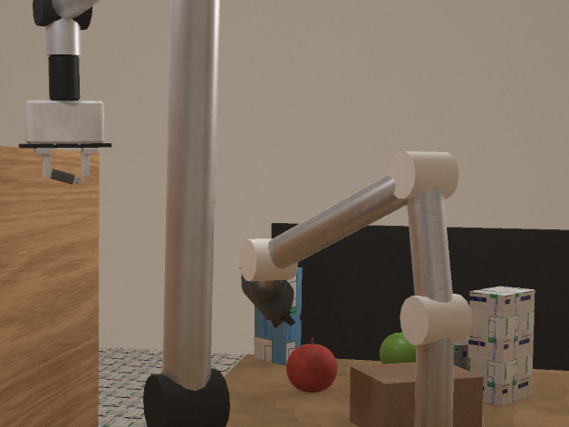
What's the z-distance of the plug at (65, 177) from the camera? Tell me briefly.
Estimated at 4.1 feet.
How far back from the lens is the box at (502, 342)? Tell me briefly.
I'd estimate 4.4 feet.
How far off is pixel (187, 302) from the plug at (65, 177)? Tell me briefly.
Roughly 1.6 feet in a straight line.
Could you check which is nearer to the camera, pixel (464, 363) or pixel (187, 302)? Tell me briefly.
Pixel (187, 302) is nearer.
